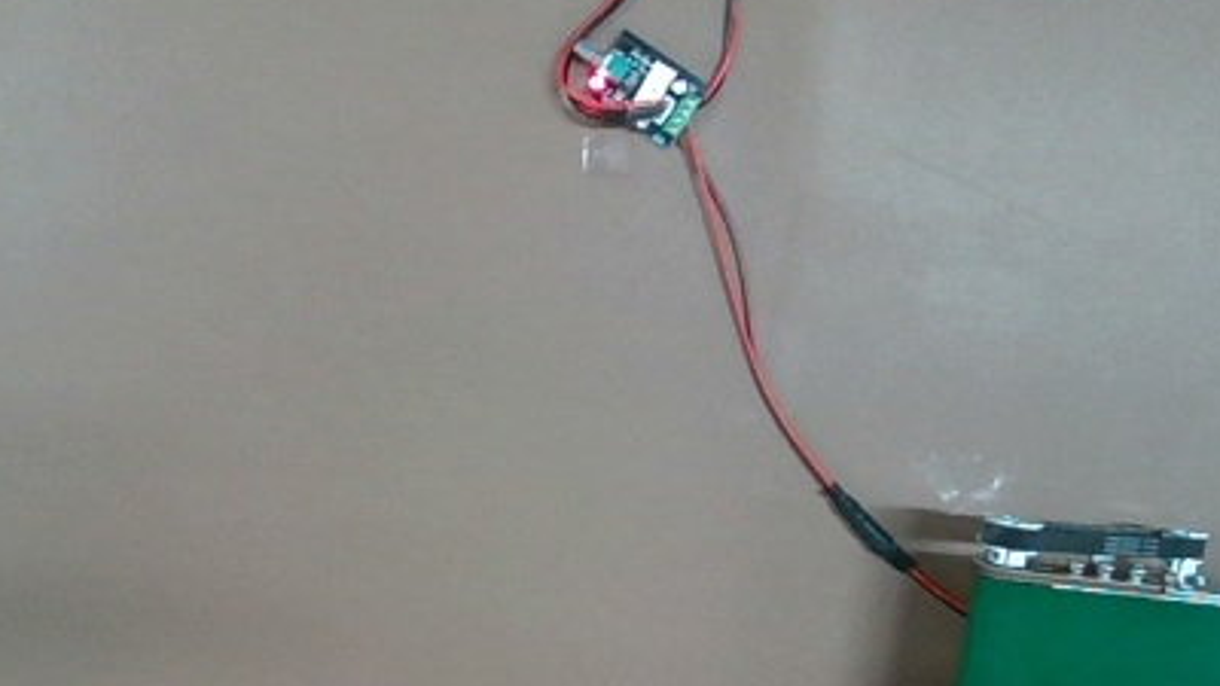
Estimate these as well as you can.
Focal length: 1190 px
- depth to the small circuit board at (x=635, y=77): 557 mm
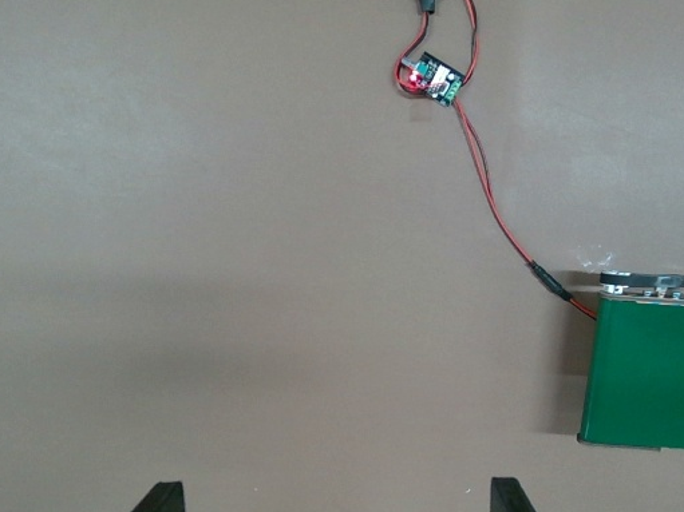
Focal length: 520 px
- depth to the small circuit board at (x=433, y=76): 523 mm
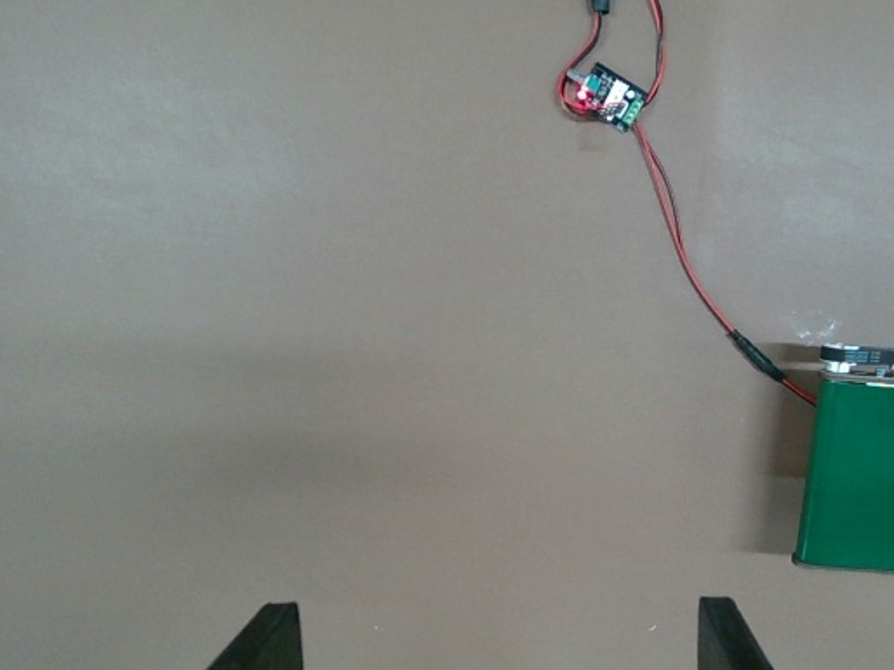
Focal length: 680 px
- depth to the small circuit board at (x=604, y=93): 531 mm
